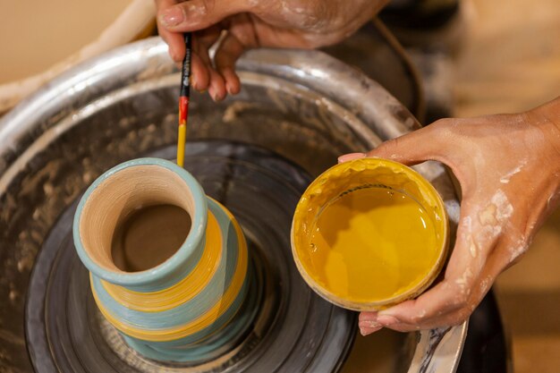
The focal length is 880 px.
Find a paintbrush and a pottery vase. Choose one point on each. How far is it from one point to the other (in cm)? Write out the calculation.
Paintbrush: at (184, 98), depth ≈ 68.1 cm
Pottery vase: at (175, 283), depth ≈ 58.7 cm
Difference across the image ≈ 13.2 cm
Depth difference = 68.1 - 58.7 = 9.4 cm
Straight-line distance = √(difference across the image² + depth difference²) = √(13.2² + 9.4²) = 16.2 cm
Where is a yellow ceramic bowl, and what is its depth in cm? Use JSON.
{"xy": [369, 233], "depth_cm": 61.4}
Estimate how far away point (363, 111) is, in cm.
70.8
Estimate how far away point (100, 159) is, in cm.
78.1
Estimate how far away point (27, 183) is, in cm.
74.0
